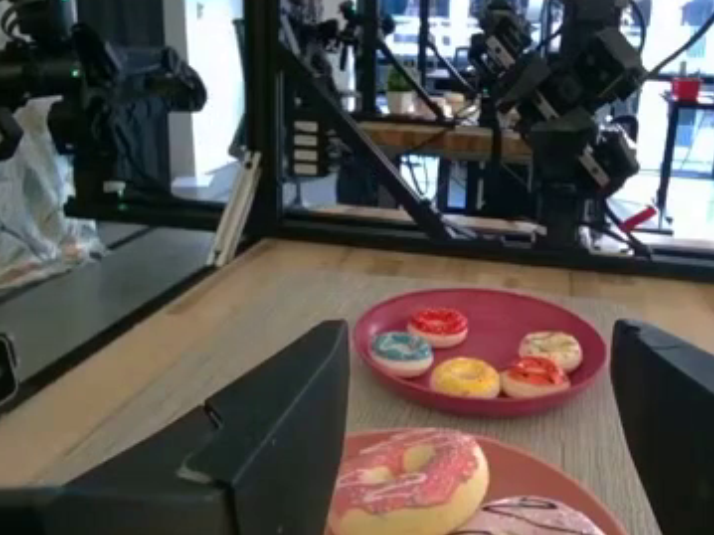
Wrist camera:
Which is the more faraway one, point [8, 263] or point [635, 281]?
point [8, 263]
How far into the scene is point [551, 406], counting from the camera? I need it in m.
0.440
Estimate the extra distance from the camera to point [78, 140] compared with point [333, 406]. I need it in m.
0.755
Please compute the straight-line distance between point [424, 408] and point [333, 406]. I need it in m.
0.373
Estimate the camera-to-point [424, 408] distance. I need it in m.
0.454
